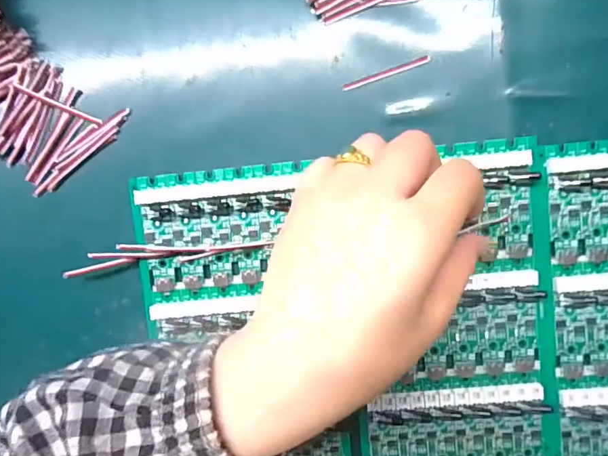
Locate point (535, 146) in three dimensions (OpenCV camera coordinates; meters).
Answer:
(0.123, -0.043, 0.225)

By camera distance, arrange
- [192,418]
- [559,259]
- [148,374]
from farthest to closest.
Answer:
[559,259] > [148,374] > [192,418]

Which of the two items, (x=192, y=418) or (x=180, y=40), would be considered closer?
(x=192, y=418)

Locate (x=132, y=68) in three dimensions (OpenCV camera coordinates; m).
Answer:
(-0.091, -0.085, 0.251)

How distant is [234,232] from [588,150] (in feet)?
0.637

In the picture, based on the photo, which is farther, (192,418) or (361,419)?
(361,419)

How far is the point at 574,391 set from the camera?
0.227 meters

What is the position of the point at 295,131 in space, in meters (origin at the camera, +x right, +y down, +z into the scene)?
(-0.004, -0.052, 0.243)

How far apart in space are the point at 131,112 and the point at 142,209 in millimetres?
53

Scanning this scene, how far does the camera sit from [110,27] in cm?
25.3

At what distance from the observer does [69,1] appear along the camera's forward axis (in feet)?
0.843

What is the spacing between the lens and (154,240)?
0.252m

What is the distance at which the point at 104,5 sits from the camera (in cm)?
25.4

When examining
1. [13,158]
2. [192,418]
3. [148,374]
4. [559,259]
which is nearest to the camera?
[192,418]

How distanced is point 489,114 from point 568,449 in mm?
191

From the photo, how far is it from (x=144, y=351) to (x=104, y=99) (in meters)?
0.139

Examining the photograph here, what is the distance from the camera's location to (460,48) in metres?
0.231

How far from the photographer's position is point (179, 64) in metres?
0.248

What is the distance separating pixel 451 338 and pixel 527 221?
0.075 m

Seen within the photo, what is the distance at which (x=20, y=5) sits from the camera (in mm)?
262

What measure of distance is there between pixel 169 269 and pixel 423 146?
6.01 inches

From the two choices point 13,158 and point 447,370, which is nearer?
point 447,370

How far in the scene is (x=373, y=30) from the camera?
9.26 inches
